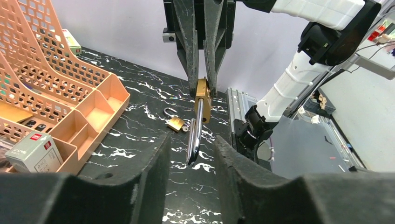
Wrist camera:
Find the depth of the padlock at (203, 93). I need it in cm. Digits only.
16.0
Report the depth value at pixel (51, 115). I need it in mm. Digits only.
470
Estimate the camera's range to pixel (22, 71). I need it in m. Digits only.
0.517
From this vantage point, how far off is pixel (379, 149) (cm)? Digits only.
202.9
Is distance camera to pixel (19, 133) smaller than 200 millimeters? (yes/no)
No
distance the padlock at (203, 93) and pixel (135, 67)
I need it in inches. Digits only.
26.1
